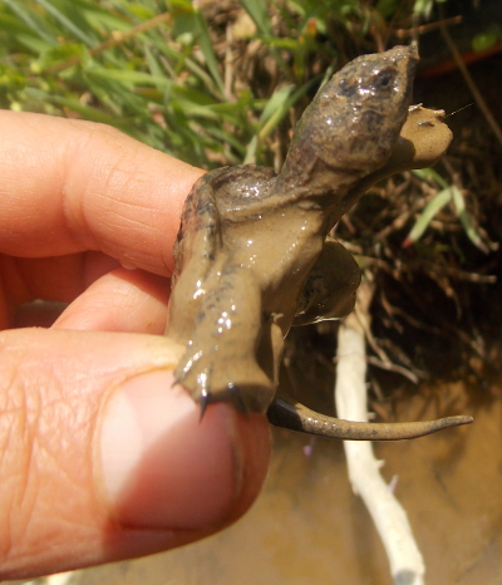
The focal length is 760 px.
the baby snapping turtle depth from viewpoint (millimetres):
97
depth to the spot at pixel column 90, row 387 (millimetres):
97
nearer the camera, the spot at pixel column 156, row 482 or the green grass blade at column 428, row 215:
spot at pixel column 156, row 482
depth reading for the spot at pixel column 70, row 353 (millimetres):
99
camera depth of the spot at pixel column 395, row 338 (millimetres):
210
